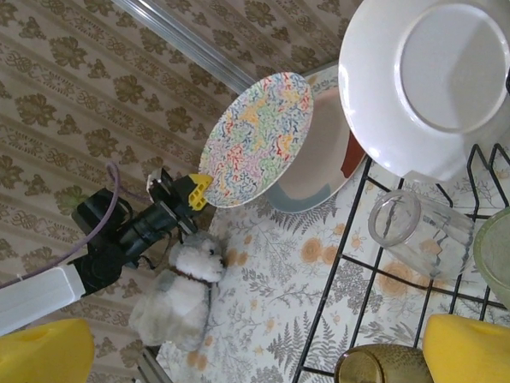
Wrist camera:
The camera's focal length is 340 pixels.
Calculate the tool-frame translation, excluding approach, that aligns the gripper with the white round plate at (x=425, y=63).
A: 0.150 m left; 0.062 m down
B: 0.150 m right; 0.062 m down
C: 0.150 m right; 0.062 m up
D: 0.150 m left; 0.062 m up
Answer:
C: 0.150 m right; 0.062 m up
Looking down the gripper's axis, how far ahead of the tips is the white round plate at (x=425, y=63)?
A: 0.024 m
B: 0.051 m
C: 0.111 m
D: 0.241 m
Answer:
D: 0.241 m
